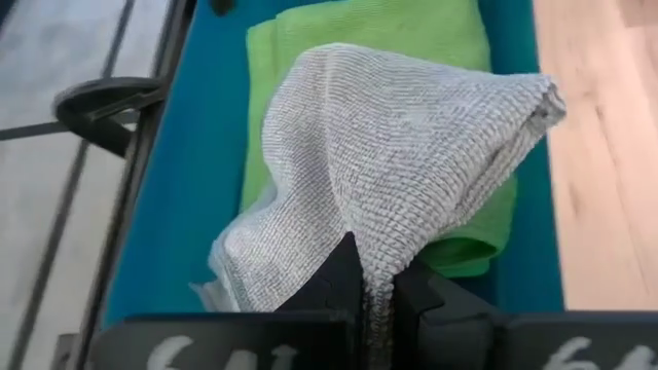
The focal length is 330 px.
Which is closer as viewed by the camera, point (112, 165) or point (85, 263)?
point (85, 263)

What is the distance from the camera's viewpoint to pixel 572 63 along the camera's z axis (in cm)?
19.0

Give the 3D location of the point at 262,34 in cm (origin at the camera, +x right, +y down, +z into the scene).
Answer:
(-5.2, -11.5, 24.8)

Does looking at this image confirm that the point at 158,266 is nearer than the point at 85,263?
Yes

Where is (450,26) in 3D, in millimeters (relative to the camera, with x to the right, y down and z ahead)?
(73, -99, 202)

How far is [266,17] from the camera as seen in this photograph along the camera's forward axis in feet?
0.843

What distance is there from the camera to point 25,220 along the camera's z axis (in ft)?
5.241

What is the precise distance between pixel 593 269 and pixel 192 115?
0.752ft

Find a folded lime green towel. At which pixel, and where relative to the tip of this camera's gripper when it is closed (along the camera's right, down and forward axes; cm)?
(432,25), offset (5.3, -12.2, 9.8)

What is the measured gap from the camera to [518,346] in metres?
0.035

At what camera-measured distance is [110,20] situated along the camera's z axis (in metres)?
1.964

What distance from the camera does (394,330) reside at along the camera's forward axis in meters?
0.074

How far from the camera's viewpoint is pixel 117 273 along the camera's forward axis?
15.6cm

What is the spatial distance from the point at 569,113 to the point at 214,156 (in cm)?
20.9

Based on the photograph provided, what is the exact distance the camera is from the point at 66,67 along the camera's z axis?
193.4cm

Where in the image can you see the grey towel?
(400,154)

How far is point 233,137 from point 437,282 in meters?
0.190

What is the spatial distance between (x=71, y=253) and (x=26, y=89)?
49.42 inches

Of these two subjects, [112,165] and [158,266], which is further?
[112,165]
